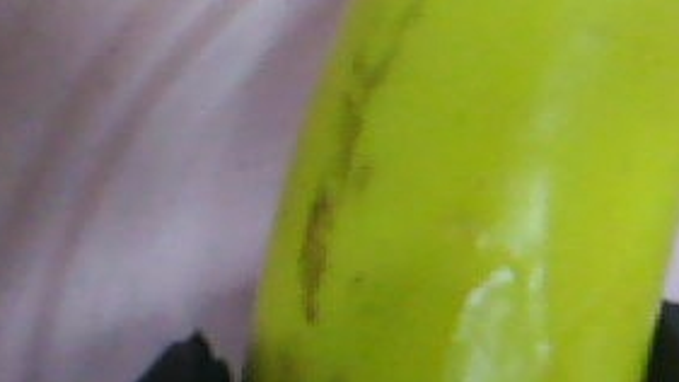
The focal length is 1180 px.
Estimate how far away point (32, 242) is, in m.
0.137
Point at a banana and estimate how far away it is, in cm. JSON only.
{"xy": [508, 126], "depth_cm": 10.8}
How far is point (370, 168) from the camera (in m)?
0.109
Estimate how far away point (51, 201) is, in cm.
13.8
